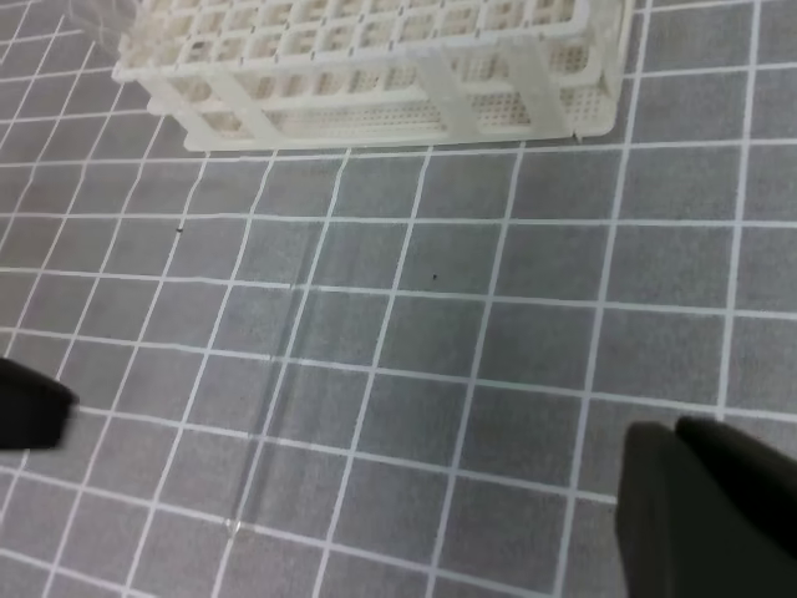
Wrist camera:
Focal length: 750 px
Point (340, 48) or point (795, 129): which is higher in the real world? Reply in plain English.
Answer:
It's point (340, 48).
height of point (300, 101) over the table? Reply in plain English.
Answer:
It's 0.037m up.
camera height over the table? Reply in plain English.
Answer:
The camera is at 0.287m.
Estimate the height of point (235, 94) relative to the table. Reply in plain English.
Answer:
Its height is 0.047m.
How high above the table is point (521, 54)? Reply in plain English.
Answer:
Its height is 0.057m.
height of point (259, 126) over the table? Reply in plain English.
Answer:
It's 0.022m up.
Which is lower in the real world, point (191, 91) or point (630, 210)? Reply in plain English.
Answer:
Point (630, 210) is lower.
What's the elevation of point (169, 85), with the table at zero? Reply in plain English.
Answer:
It's 0.056m up.
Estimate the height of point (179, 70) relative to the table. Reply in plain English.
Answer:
Its height is 0.066m.
